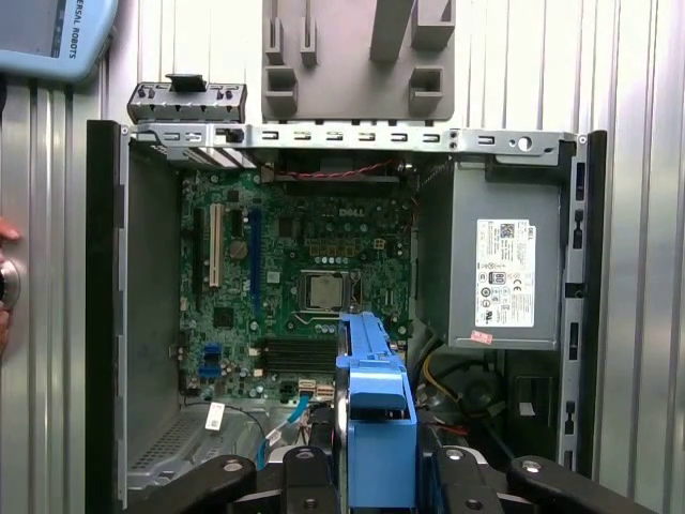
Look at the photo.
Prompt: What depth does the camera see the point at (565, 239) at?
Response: approx. 0.297 m

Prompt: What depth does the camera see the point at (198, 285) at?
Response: approx. 0.445 m

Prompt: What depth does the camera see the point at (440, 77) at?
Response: approx. 0.415 m

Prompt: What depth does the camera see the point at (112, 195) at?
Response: approx. 0.292 m

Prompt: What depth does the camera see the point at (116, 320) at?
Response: approx. 0.298 m

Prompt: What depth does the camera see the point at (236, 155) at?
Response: approx. 0.393 m

